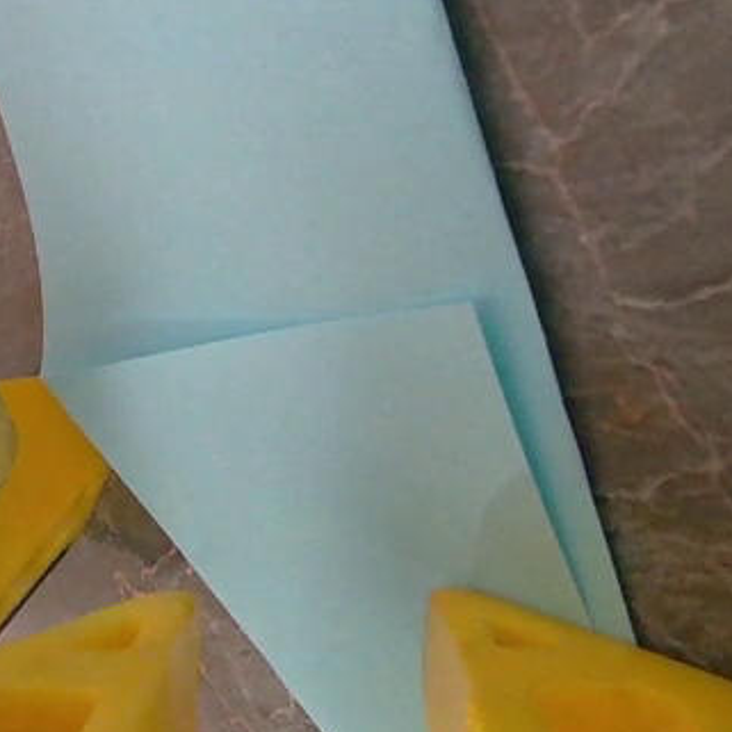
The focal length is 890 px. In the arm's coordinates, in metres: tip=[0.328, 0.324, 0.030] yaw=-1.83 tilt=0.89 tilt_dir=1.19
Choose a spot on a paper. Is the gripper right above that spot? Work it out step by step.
Paper: at (336, 475)
Where the gripper would land: (376, 598)
Error right in the picture ≈ -0.007 m
Error up in the picture ≈ 0.013 m
Picture right, in the arm's axes = (cos(yaw), sin(yaw)) = (cos(-1.83), sin(-1.83)) = (-0.256, -0.967)
Picture up, in the arm's axes = (-sin(yaw), cos(yaw)) = (0.967, -0.256)
Move = error right × picture right + error up × picture up = -0.007 × (-0.256, -0.967) + 0.013 × (0.967, -0.256) = (0.014, 0.003) m
Target = tip + move = (0.328, 0.324) + (0.014, 0.003) = (0.342, 0.327) m
Length of the move = √(0.014² + 0.003²) = 0.014 m
Lined up (within 0.02 m)? 0.014 < 0.02, so yes
